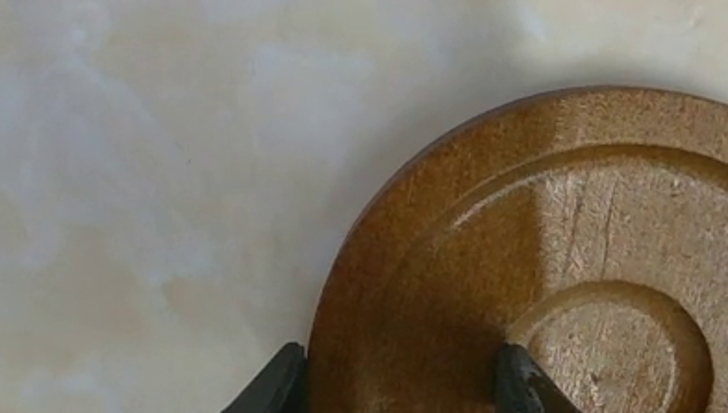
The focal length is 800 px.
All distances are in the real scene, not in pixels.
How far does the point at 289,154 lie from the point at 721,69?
7.8 cm

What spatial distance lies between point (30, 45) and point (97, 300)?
0.048m

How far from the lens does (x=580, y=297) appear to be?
0.141 meters

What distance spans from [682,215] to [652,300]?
0.053ft

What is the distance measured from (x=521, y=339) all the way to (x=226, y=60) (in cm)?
7.2

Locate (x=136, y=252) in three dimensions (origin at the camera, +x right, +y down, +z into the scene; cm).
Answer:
(-4.2, 0.9, 15.2)

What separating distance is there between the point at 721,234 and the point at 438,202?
5.0cm

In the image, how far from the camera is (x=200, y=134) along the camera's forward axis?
0.481ft

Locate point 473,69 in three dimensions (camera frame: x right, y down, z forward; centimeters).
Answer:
(1.9, -2.4, 14.2)

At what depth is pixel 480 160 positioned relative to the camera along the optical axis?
136 millimetres

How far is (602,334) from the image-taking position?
142mm

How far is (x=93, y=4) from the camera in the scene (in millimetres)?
143

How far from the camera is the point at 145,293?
153 mm

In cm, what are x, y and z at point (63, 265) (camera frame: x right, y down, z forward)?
(-5.6, 1.1, 15.3)

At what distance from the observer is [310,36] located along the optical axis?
142 mm

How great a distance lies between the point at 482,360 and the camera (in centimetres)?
14.4

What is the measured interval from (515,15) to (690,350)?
0.223 ft

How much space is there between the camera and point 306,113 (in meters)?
0.145
